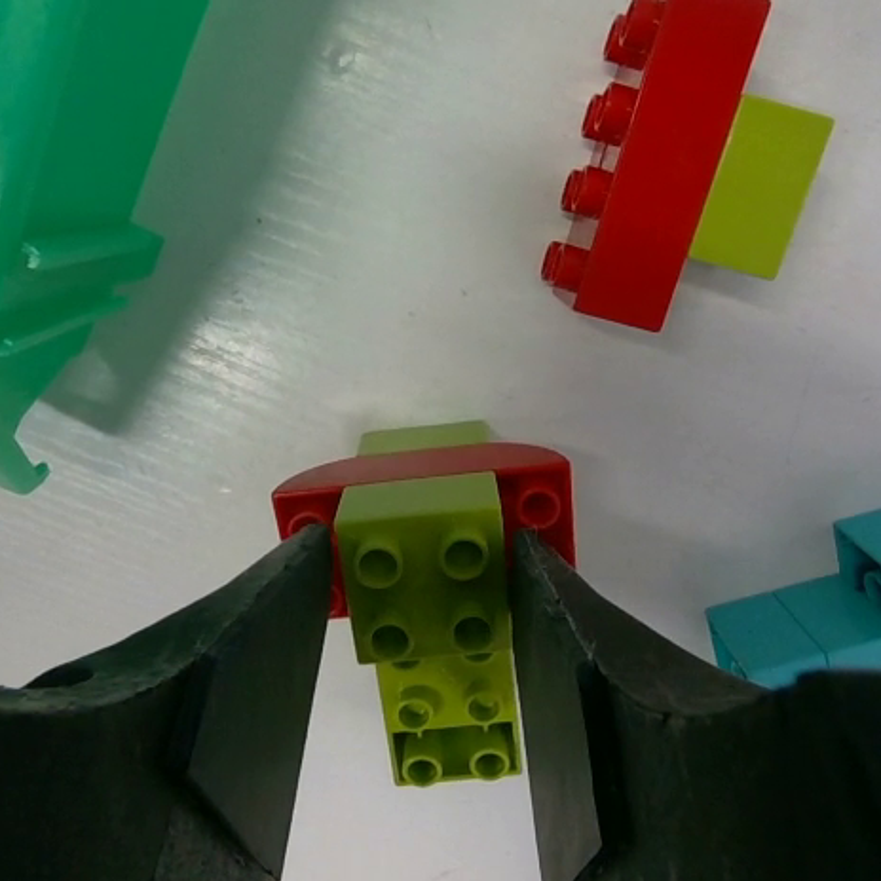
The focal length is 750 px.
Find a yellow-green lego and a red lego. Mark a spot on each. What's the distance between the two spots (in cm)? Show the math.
Yellow-green lego: pixel (777, 141), depth ≈ 14.3 cm
Red lego: pixel (659, 133), depth ≈ 14.1 cm
Gap in the image plane ≈ 2.4 cm
Depth gap = 14.3 - 14.1 = 0.2 cm
Straight-line distance = sqrt(gap in the image plane^2 + depth gap^2) = sqrt(2.4^2 + 0.2^2) = 2.4 cm
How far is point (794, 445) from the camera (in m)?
0.194
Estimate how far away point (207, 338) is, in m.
0.183
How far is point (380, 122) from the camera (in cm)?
16.9
